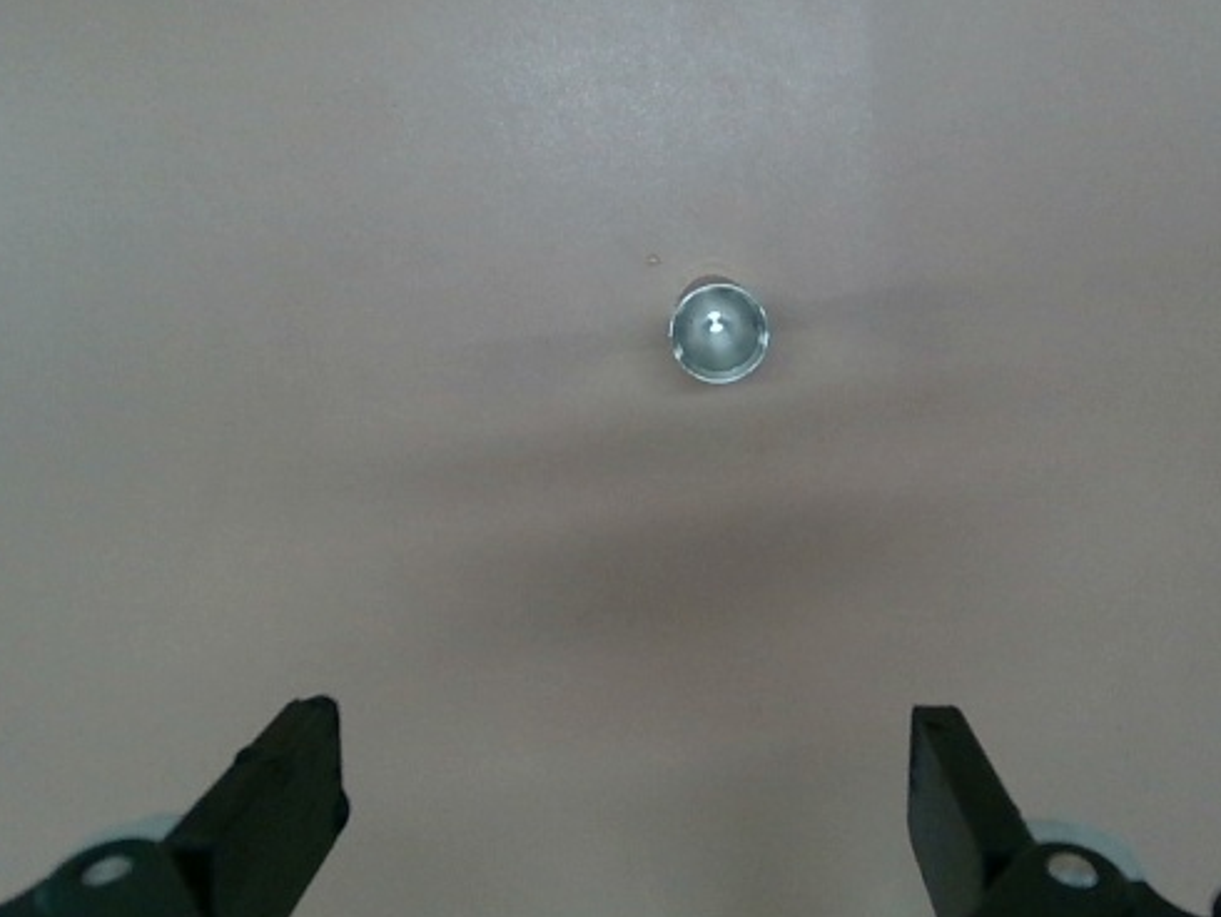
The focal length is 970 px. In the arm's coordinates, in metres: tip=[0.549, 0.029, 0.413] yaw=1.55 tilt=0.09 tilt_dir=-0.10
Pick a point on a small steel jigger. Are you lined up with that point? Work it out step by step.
Small steel jigger: pixel (721, 332)
Going straight down, the gripper lands at: (679, 336)
Gap right in the picture: about 0.023 m
Gap up in the picture: about 0.017 m
Picture right, in the arm's axes = (cos(yaw), sin(yaw)) = (cos(1.55), sin(1.55)) = (0.021, 1.000)
Picture up, in the arm's axes = (-sin(yaw), cos(yaw)) = (-1.000, 0.021)
Move = gap right * picture right + gap up * picture up = 0.023 * (0.021, 1.000) + 0.017 * (-1.000, 0.021) = (-0.017, 0.023) m
New position = tip + move = (0.549, 0.029) + (-0.017, 0.023) = (0.532, 0.052) m
Length of the move = sqrt((-0.017)^2 + 0.023^2) = 0.029 m
Lined up (within 0.02 m)? 0.029 >= 0.02, so no
